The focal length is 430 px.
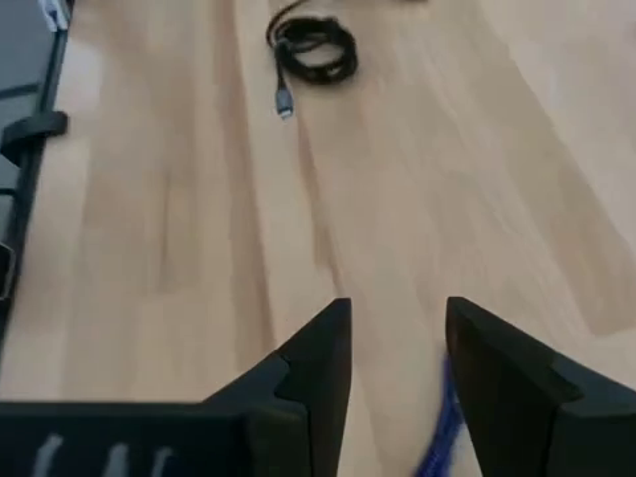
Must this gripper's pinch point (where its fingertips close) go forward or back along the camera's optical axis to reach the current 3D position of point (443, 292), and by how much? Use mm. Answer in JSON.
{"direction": "forward", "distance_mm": 154}

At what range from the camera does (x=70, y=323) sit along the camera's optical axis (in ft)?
1.00

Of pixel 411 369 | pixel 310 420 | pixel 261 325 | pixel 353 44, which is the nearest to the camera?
pixel 310 420

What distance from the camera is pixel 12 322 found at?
12.39 inches

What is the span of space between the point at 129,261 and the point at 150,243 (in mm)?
19

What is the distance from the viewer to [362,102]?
0.36 meters

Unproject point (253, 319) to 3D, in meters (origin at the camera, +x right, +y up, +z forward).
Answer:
(-0.040, -0.052, 0.278)

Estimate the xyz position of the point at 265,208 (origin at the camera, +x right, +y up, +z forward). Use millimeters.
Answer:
(-38, 22, 320)

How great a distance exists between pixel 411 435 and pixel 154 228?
0.23 meters

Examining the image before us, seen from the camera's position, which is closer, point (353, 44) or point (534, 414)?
point (534, 414)

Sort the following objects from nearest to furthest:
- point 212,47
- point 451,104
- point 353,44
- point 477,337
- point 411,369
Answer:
point 477,337 < point 411,369 < point 451,104 < point 353,44 < point 212,47

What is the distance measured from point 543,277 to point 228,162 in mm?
247

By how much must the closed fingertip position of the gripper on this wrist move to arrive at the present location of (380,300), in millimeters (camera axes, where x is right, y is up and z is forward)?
(20, -19, 160)

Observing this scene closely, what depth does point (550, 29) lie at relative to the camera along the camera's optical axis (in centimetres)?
35.7

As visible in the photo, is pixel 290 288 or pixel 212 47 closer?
pixel 290 288

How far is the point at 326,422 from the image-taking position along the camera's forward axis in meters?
0.07

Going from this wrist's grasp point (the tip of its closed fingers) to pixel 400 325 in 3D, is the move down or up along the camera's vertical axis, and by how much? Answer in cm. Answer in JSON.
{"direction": "down", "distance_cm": 3.3}

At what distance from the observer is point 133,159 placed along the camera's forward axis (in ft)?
1.22

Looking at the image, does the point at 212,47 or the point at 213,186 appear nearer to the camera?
the point at 213,186

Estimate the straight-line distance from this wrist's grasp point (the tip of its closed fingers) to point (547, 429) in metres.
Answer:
0.05

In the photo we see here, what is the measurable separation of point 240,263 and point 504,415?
0.809ft

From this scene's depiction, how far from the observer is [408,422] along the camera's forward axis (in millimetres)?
229

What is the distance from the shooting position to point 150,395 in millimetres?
268

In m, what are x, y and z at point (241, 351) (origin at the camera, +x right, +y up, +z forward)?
(-0.046, -0.070, 0.269)

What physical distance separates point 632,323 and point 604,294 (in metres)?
0.02

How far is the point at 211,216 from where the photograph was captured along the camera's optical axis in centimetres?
32.7

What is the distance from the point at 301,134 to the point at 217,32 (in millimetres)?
174
